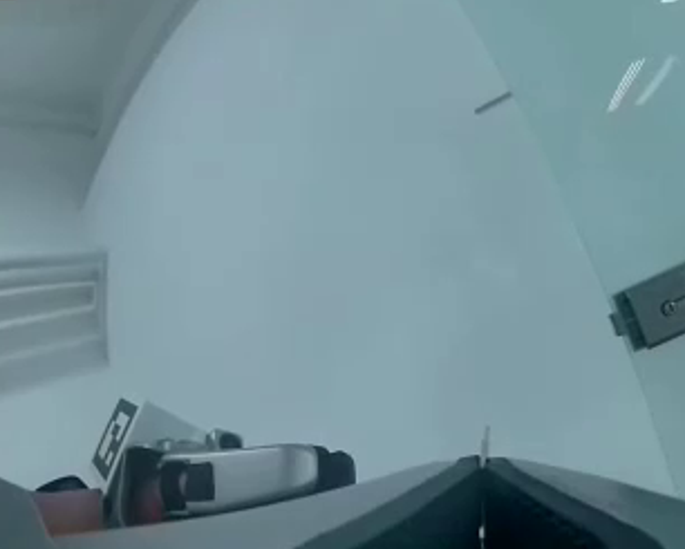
Query: What depth does the camera see the point at (589, 458) at in cm? Reply in plain English.
Result: It's about 36.9 cm away.
Query: What's the distance from my viewpoint to the point at (359, 48) in cm? Reply in plain English.
Result: Maybe 65.9 cm.
Query: Looking at this photo, is the point at (625, 173) or the point at (296, 36) farther from where the picture was taken? Reply in plain English.
Result: I'd go with the point at (296, 36).
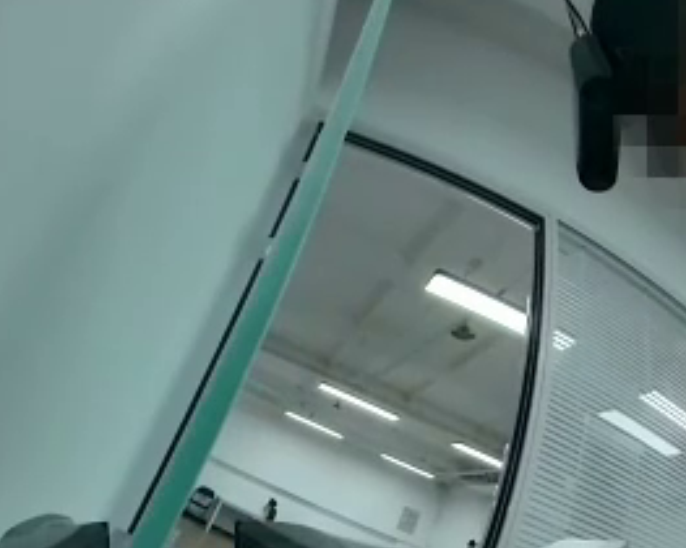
Query: What depth does the camera see the point at (249, 32) at in cm? Reply in plain English.
Result: It's about 51.4 cm away.
Query: What's the distance from my viewpoint to the point at (353, 382) in cm? Reply in plain English.
Result: Maybe 567.1 cm.
Query: Looking at this photo, is the point at (178, 197) or the point at (392, 473) farther from where the picture was taken? Reply in plain English.
Result: I'd go with the point at (392, 473).
